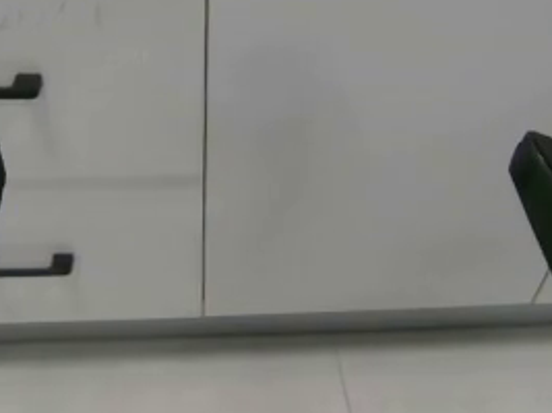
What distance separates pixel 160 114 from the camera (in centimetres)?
59.4

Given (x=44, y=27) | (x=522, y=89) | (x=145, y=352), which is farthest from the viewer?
(x=145, y=352)

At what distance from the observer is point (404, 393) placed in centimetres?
86.0

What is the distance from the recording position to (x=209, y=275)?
0.739 metres

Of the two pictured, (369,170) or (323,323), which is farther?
(323,323)

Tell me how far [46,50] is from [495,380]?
2.199 ft

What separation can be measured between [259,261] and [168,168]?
16.2 centimetres

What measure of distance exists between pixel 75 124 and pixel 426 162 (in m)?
0.333

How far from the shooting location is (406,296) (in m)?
0.807

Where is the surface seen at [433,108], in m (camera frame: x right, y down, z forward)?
(0.139, -0.088, 0.633)

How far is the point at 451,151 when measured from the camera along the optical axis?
670 millimetres

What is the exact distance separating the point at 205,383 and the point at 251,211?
26.9 cm

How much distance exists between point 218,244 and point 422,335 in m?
0.354

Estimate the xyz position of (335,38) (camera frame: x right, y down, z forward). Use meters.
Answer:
(0.047, -0.139, 0.571)

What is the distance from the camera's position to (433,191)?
70.0 cm

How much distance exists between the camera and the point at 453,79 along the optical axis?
0.615 meters

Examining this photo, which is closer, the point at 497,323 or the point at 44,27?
the point at 44,27

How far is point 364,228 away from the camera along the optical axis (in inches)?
28.49

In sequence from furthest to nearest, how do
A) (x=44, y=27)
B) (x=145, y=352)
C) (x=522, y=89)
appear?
(x=145, y=352), (x=522, y=89), (x=44, y=27)

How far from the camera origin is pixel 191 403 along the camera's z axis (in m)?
0.818

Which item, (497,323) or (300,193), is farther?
(497,323)

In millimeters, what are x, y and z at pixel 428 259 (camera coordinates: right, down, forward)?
(165, 59, 770)

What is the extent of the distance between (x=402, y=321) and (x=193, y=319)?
28.8cm
